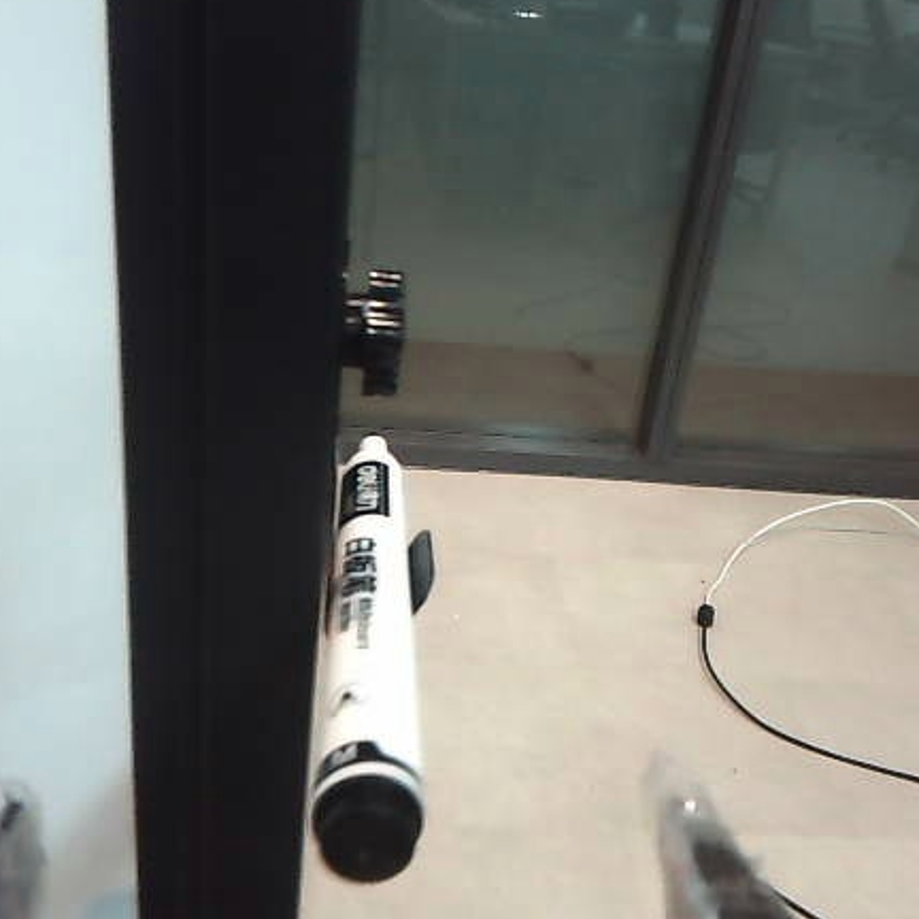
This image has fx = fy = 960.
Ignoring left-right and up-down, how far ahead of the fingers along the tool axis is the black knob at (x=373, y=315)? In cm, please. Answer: 8.1
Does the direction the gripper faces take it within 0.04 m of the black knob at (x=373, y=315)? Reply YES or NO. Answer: YES
